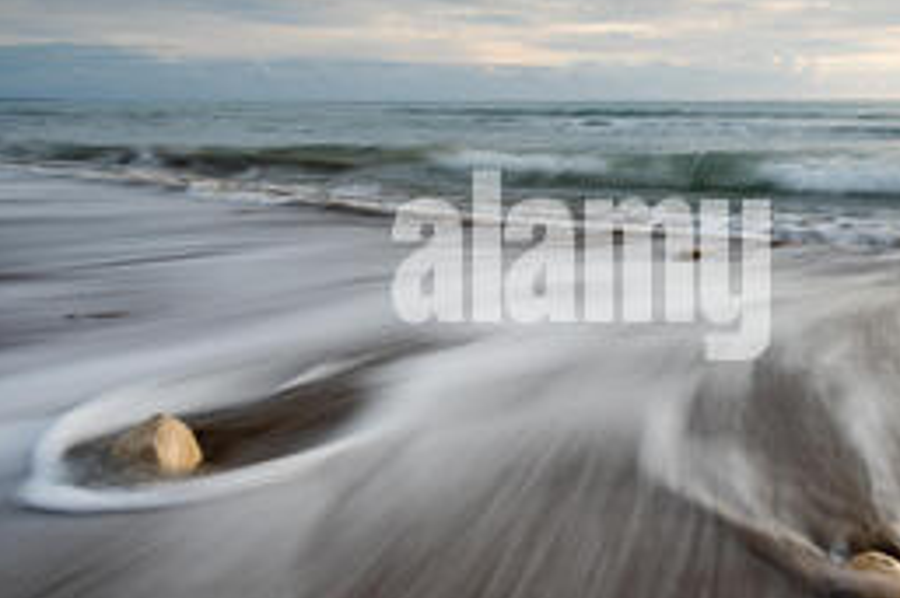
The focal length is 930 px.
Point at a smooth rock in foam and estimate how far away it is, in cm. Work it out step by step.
Position in the image: (159, 445)
Opposite edges: (113, 442), (201, 452)
Span in the image = √((201 − 113)² + (452 − 442)²) = 89 px
Real span ≈ 20.0 cm
Distance from the camera = focal length × real span / span in the image = 930 × 20.0 / 89 = 209.0 cm
